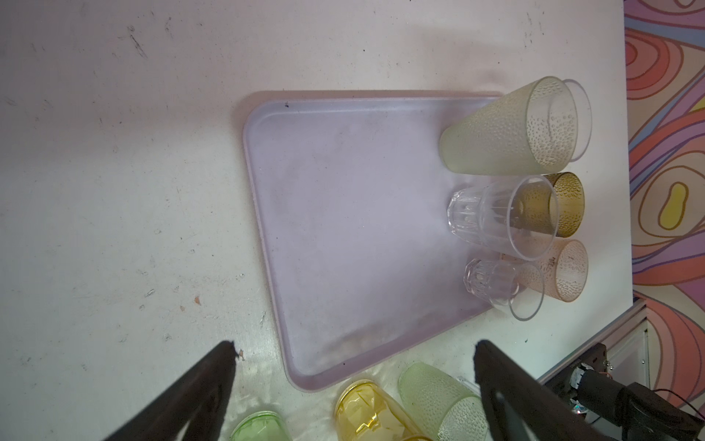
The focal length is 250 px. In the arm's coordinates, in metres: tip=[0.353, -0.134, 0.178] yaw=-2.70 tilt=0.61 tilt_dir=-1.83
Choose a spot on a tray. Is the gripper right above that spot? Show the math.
Tray: at (353, 184)
Where the gripper would land: (285, 270)
Gap right in the image: about 0.072 m
Gap up in the image: about 0.081 m
Image right, in the arm's axes = (cos(yaw), sin(yaw)) = (cos(-2.70), sin(-2.70)) = (-0.904, -0.427)
Image up, in the arm's axes = (-sin(yaw), cos(yaw)) = (0.427, -0.904)
Move = gap right * image right + gap up * image up = 0.072 * (-0.904, -0.427) + 0.081 * (0.427, -0.904) = (-0.031, -0.104) m
Target = tip + move = (0.353, -0.134) + (-0.031, -0.104) = (0.322, -0.238) m
Length of the move = sqrt((-0.031)^2 + (-0.104)^2) = 0.109 m
Lined up (within 0.02 m)? 0.109 >= 0.02, so no
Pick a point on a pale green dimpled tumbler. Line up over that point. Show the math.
Pale green dimpled tumbler: at (441, 405)
Where the gripper would land: (285, 270)
Gap right in the image: about 0.142 m
Gap up in the image: about -0.128 m
Image right, in the arm's axes = (cos(yaw), sin(yaw)) = (cos(-2.70), sin(-2.70)) = (-0.904, -0.427)
Image up, in the arm's axes = (-sin(yaw), cos(yaw)) = (0.427, -0.904)
Move = gap right * image right + gap up * image up = 0.142 * (-0.904, -0.427) + (-0.128) * (0.427, -0.904) = (-0.183, 0.055) m
Target = tip + move = (0.353, -0.134) + (-0.183, 0.055) = (0.170, -0.079) m
Length of the move = sqrt((-0.183)^2 + 0.055^2) = 0.191 m
Lined up to begin with (within 0.02 m)? 0.191 >= 0.02, so no
